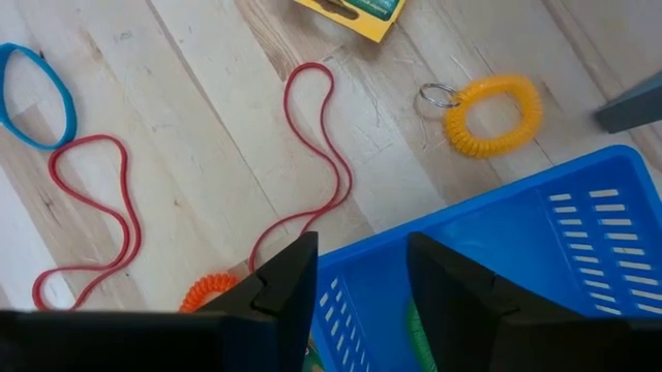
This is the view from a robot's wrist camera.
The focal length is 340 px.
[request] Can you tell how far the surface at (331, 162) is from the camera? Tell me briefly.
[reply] 20.0cm, roughly.
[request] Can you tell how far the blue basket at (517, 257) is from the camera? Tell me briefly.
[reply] 19.2cm, roughly.
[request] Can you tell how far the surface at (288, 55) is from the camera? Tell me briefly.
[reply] 20.5cm, roughly.
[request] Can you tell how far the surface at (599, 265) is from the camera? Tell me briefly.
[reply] 17.3cm, roughly.
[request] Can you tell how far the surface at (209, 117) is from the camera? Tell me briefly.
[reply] 20.5cm, roughly.
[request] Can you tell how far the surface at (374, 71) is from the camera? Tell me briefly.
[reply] 20.2cm, roughly.
